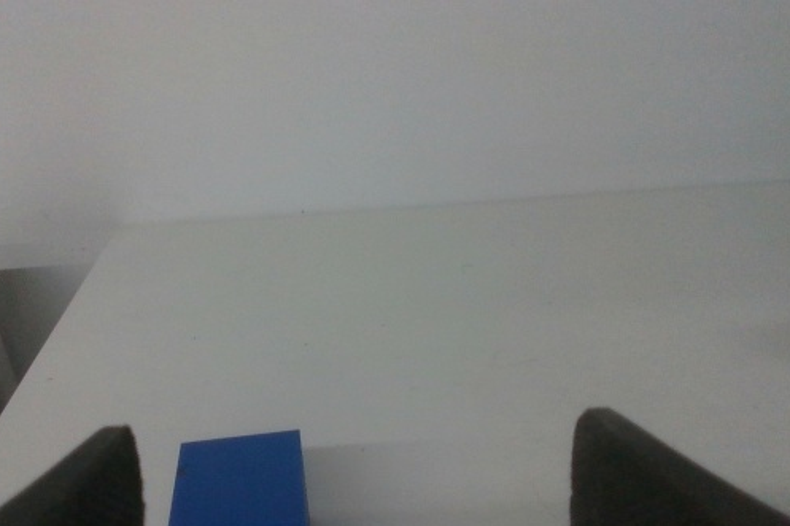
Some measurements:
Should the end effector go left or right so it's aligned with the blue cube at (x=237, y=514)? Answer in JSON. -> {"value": "left"}
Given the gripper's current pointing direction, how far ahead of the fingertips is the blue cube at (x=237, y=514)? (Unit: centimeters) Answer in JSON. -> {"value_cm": 12.3}
